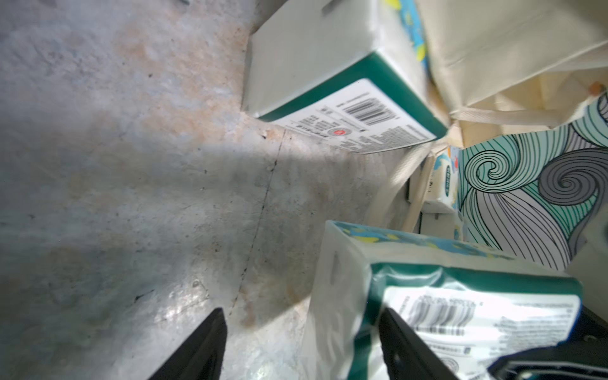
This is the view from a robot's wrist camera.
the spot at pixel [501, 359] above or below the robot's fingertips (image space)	Below
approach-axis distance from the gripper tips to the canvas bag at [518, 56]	0.067 metres
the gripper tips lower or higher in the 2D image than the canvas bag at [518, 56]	Lower
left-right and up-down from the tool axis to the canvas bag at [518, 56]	Right 0.114 metres, then up 0.098 metres
